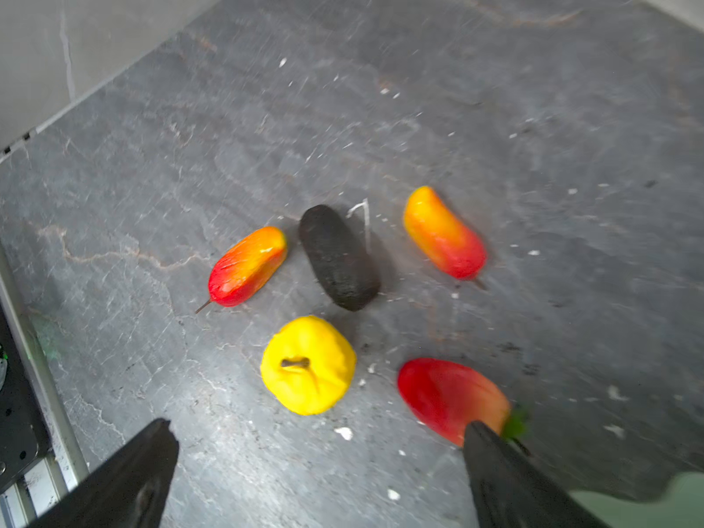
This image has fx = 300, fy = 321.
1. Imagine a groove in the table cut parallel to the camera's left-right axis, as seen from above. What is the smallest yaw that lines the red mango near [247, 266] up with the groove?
43°
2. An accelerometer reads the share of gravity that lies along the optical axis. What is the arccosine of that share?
17°
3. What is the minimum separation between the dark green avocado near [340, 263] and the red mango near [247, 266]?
14 millimeters
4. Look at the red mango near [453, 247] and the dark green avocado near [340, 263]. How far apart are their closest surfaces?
42 millimeters
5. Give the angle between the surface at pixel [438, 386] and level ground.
27°
